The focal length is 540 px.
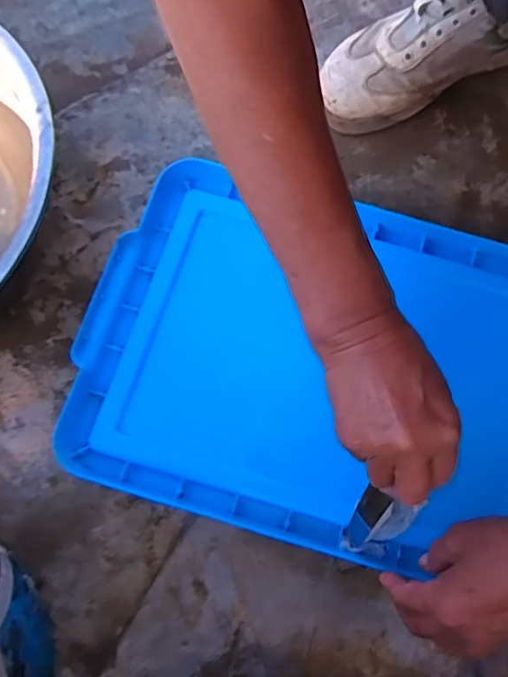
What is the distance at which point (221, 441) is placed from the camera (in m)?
0.470

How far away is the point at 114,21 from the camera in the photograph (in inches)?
23.77

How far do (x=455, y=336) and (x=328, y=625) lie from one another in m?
0.270

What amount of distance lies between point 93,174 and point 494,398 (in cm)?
43.3

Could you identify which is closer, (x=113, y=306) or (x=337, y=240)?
(x=337, y=240)

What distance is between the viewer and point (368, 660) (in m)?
0.409

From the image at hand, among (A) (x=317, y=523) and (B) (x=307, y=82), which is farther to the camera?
(A) (x=317, y=523)

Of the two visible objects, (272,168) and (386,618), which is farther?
(386,618)

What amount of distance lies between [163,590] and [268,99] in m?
0.376

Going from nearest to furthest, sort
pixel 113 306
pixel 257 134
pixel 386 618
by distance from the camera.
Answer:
pixel 257 134, pixel 386 618, pixel 113 306

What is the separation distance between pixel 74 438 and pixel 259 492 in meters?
0.161

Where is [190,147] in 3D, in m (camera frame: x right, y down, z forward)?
(-0.056, -0.186, 0.555)

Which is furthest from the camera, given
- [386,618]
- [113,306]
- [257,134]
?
[113,306]

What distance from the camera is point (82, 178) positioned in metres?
0.561

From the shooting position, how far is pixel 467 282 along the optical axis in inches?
18.53

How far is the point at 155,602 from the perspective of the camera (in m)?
0.445

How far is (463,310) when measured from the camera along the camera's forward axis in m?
0.470

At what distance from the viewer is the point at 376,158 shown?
52.5cm

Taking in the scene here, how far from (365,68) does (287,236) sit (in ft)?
0.943

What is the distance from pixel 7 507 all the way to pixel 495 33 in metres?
0.594

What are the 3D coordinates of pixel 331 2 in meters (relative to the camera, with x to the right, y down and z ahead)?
(0.087, -0.350, 0.577)

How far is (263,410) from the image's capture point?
19.00 inches

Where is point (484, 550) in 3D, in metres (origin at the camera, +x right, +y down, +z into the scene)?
(0.144, 0.132, 0.309)
